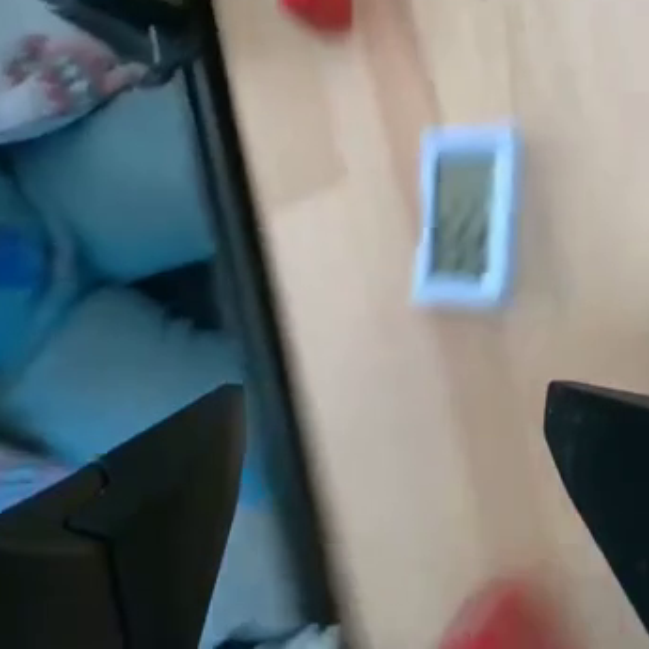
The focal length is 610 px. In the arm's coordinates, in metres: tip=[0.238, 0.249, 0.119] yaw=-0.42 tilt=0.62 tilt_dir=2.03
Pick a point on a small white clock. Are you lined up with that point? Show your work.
Small white clock: pixel (471, 153)
Going straight down, the gripper lands at: (545, 364)
Error right in the image ≈ -0.022 m
Error up in the image ≈ 0.077 m
Image right, in the arm's axes = (cos(yaw), sin(yaw)) = (cos(-0.42), sin(-0.42)) = (0.913, -0.408)
Image up, in the arm's axes = (-sin(yaw), cos(yaw)) = (0.408, 0.913)
Move = error right * image right + error up * image up = -0.022 * (0.913, -0.408) + 0.077 * (0.408, 0.913) = (0.011, 0.079) m
Goal = tip + move = (0.238, 0.249) + (0.011, 0.079) = (0.249, 0.328) m
Distance to move = sqrt(0.011^2 + 0.079^2) = 0.080 m
Lined up (within 0.02 m)? 0.080 >= 0.02, so no
